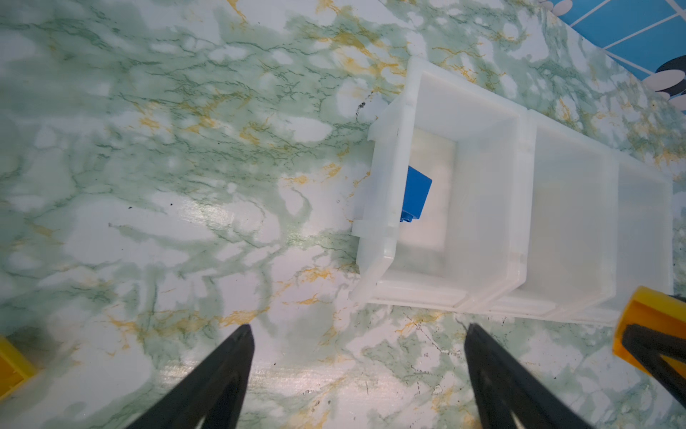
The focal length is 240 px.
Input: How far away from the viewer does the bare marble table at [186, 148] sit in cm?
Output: 19.5
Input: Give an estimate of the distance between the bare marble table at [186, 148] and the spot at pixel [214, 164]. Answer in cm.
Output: 2.3
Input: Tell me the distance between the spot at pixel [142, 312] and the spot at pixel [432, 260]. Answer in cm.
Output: 25.4
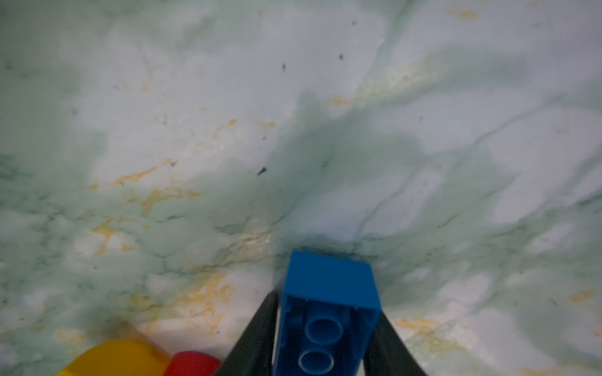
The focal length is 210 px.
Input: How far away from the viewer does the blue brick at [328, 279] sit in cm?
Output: 7.4
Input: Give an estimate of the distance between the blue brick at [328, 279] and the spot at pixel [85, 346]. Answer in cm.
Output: 14.3
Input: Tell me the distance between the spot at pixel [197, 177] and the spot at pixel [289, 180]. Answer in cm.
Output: 3.5
